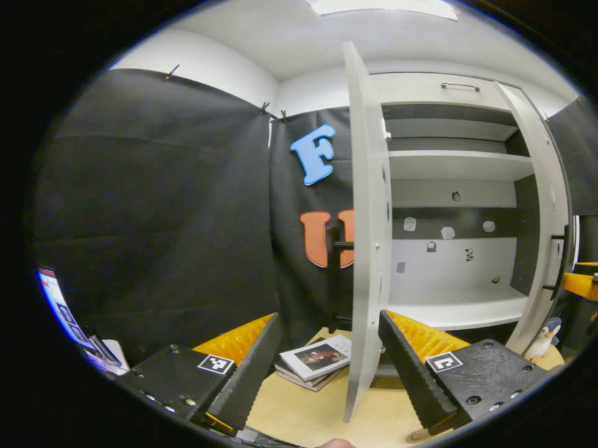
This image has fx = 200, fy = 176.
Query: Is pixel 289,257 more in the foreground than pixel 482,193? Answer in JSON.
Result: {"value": false}
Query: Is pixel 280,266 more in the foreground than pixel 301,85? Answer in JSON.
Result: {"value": true}
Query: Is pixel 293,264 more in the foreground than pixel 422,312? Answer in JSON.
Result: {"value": false}
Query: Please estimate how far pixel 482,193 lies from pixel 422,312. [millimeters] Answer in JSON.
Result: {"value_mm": 475}
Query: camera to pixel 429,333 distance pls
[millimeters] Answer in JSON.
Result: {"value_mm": 82}
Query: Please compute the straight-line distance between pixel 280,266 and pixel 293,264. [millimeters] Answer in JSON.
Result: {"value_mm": 80}
